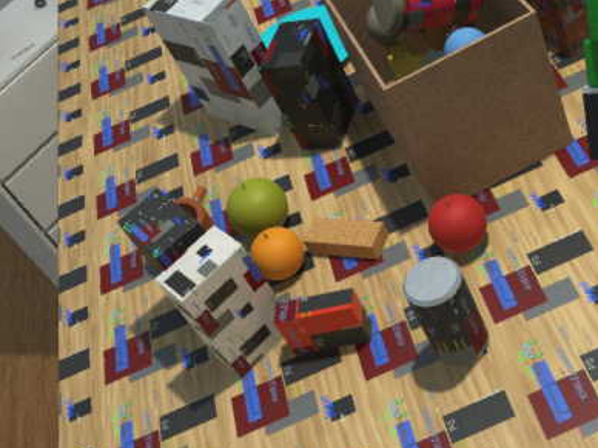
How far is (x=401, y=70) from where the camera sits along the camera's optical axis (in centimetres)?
132.9

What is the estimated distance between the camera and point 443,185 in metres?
1.25

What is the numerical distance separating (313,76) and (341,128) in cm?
10.6

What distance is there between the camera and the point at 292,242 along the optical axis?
50.35 inches

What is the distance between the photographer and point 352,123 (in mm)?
1470

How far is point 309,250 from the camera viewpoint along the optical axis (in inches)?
51.99

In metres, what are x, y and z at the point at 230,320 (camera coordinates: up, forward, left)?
(-0.113, 1.182, 0.079)

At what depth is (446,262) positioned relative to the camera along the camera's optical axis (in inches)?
41.69

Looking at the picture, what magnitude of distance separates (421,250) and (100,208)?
0.56 metres

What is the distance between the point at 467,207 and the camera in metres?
1.18

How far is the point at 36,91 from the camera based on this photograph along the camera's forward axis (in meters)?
2.09

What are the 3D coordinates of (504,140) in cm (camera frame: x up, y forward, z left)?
(10.5, 123.3, -25.9)

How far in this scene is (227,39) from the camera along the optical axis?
140.1 cm

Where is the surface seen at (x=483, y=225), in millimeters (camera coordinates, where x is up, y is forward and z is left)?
(-2, 1188, -222)
